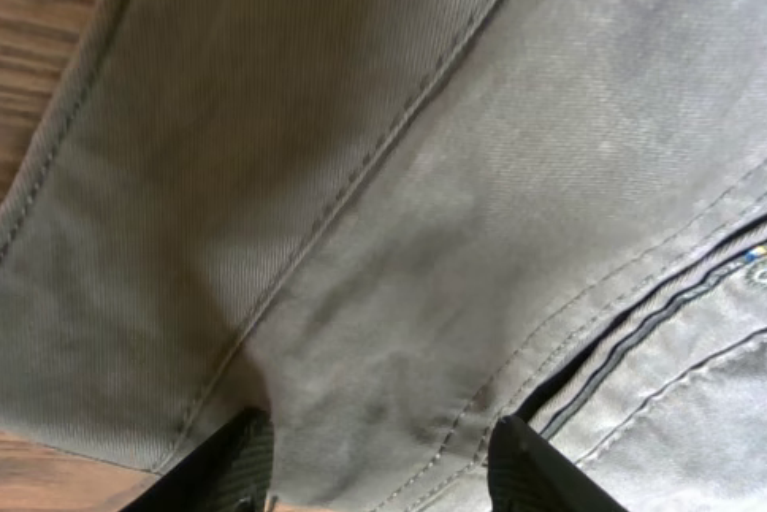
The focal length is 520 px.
| camera range to the grey cloth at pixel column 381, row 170 (centimetres) | 8.9 |
| shift to point the gripper at the grey cloth (centimetres; use signs: + is right and up) | (+0.0, +4.6) |
